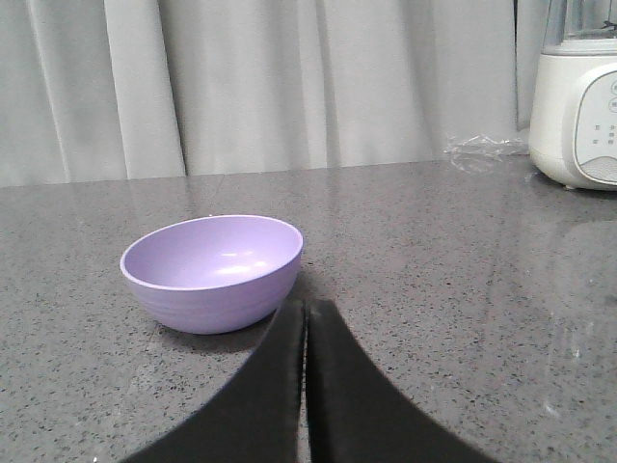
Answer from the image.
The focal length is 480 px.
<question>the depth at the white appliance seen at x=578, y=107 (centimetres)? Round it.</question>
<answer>I'd say 55 cm.</answer>
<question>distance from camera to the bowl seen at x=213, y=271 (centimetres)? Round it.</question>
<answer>Somewhere near 41 cm.</answer>
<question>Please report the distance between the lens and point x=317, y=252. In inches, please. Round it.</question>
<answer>Maybe 19 in.</answer>
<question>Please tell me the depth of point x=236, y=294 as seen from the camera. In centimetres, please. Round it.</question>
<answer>Roughly 30 cm.</answer>
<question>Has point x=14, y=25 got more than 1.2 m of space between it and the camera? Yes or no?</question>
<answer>no</answer>
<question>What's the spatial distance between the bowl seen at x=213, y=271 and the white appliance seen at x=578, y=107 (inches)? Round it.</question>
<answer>Around 18 in, point to point.</answer>
